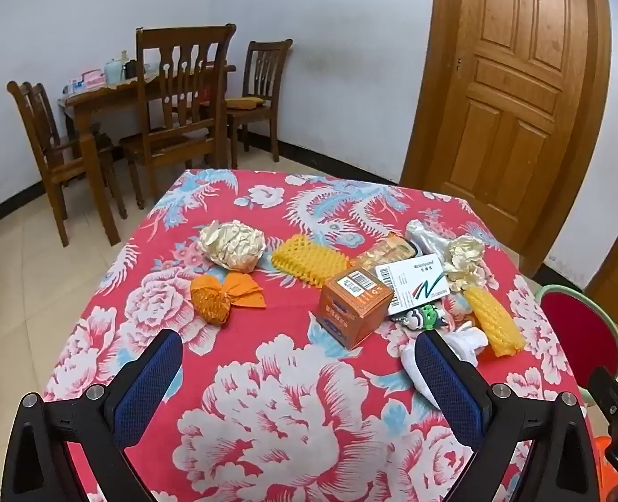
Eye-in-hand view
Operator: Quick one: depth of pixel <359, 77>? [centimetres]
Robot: 139.4 centimetres.
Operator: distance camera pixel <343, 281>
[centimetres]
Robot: 22.5 centimetres.
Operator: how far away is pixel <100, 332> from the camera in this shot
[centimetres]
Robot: 20.3 centimetres.
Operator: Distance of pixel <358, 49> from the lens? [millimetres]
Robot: 1293 millimetres.
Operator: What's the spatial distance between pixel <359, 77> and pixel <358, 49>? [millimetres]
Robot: 187 millimetres.
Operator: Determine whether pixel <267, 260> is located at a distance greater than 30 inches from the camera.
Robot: No.
